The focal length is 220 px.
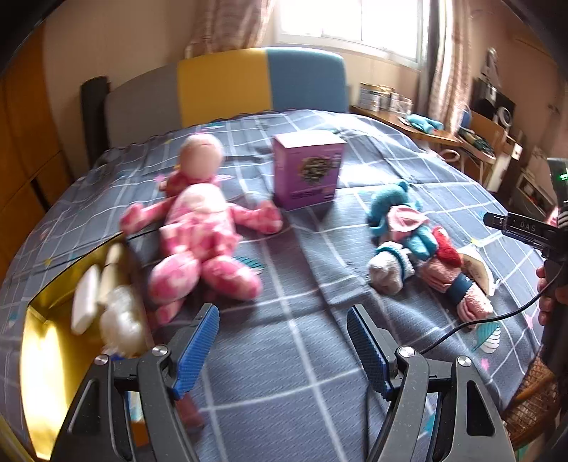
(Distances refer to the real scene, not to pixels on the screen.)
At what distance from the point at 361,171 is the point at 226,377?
48.6 cm

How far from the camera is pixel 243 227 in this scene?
0.329 metres

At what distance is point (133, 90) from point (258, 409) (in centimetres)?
111.0

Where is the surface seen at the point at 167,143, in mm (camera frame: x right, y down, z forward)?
(-377, -344, 584)

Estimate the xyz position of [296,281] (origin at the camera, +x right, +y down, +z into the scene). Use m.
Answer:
(0.018, 0.041, 0.262)

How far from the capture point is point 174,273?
0.175m

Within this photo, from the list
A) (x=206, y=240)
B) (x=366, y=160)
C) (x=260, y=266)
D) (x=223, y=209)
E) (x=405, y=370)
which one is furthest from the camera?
(x=366, y=160)

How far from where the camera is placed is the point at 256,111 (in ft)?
2.535

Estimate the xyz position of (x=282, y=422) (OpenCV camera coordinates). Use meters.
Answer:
(0.000, 0.156, 0.150)

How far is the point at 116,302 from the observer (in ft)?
0.590

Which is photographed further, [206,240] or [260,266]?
[260,266]

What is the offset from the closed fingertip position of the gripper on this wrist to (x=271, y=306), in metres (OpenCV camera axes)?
(-0.011, 0.031, 0.107)

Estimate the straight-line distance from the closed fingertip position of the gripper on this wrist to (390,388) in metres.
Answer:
0.083

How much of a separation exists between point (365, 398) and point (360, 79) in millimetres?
1505

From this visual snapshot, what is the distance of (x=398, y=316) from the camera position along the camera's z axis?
0.675ft

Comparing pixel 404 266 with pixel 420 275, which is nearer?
pixel 404 266

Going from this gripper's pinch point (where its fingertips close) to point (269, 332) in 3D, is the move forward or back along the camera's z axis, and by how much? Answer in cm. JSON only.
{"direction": "forward", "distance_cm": 8.6}

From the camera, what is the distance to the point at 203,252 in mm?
226

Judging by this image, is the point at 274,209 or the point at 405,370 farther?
the point at 274,209

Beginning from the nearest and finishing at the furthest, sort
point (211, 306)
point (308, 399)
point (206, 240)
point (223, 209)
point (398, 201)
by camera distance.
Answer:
point (211, 306) → point (308, 399) → point (206, 240) → point (223, 209) → point (398, 201)

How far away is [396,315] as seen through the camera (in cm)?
20.7

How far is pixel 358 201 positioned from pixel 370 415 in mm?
347

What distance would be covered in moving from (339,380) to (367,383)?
2.9 cm

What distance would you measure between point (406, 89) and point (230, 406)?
182.1cm

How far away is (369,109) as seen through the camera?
1023 millimetres

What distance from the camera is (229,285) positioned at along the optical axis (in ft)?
0.699

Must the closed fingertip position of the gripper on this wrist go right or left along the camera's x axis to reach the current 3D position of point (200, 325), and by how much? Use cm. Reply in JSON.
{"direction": "left", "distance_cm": 3.7}
